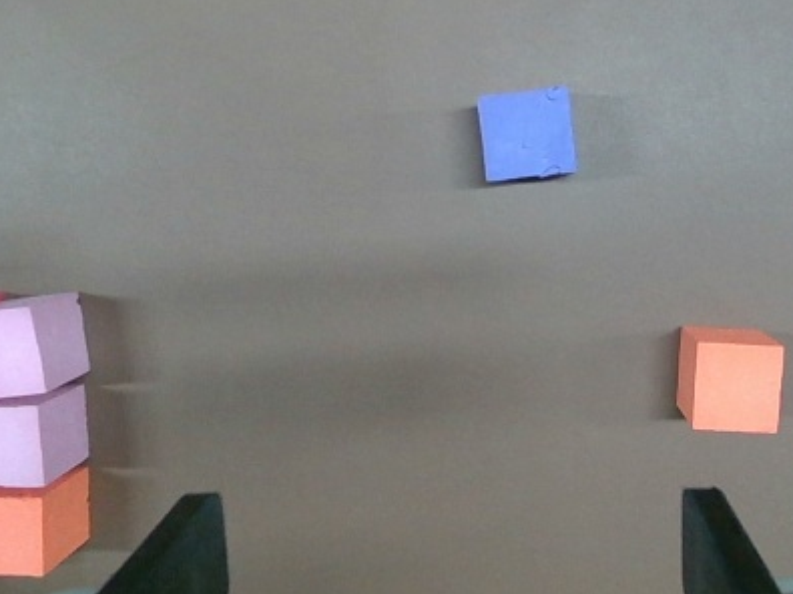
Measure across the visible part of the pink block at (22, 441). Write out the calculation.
Actual size ≈ 6.4 cm
Opposite edges: (19, 398), (26, 486)
Size in pixels = √((26 − 19)² + (486 − 398)²) = 88 px
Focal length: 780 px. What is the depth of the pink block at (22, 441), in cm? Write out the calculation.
Depth = focal length × actual size ÷ size in pixels = 780 × 6.4 ÷ 88 = 56.7 cm
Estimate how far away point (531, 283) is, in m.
0.592
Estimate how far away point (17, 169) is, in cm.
59.7
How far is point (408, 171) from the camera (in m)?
0.589
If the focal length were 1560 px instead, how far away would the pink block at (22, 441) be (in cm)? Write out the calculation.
Depth = focal length × actual size ÷ size in pixels = 1560 × 6.4 ÷ 88 = 113.5 cm
